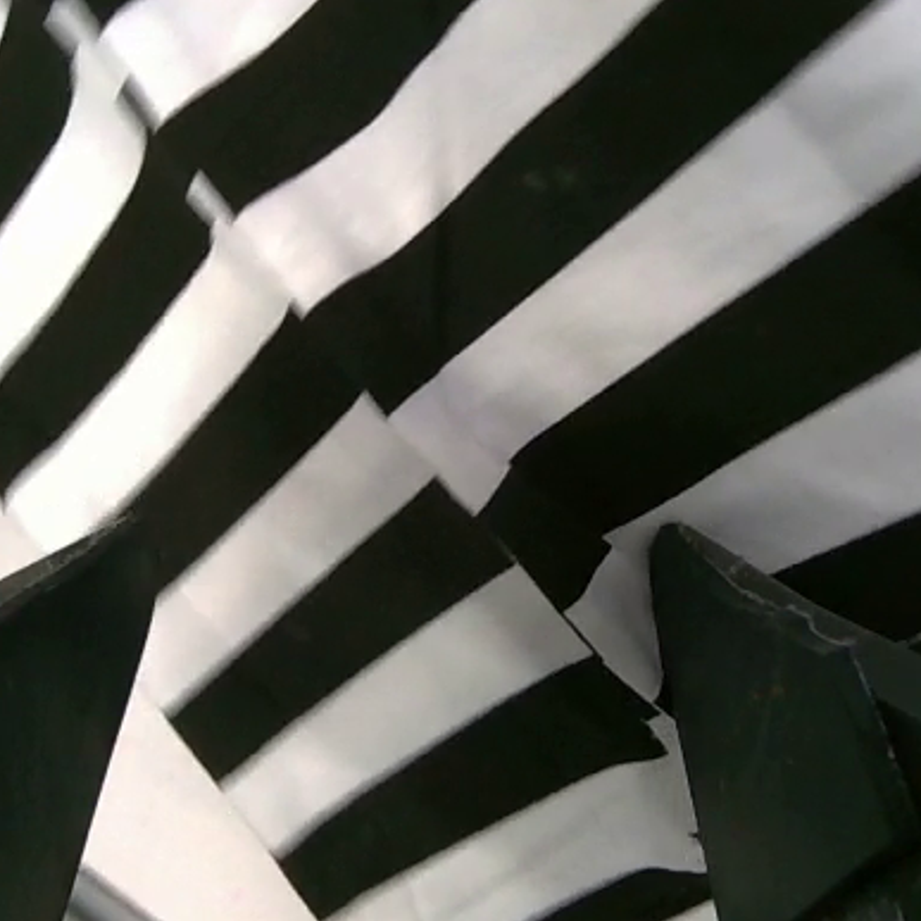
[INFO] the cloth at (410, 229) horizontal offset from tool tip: right: 0.1 cm
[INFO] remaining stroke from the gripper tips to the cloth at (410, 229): 4.1 cm
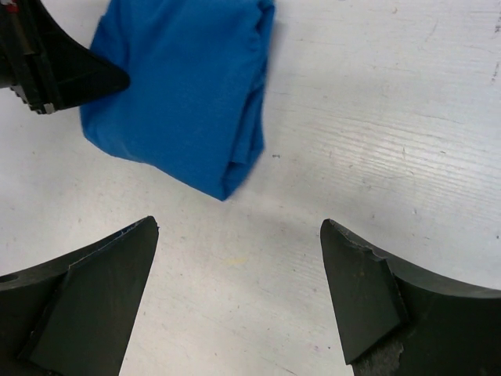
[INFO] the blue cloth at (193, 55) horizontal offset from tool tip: left: 4.7 cm
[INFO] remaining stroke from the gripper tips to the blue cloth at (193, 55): 19.2 cm
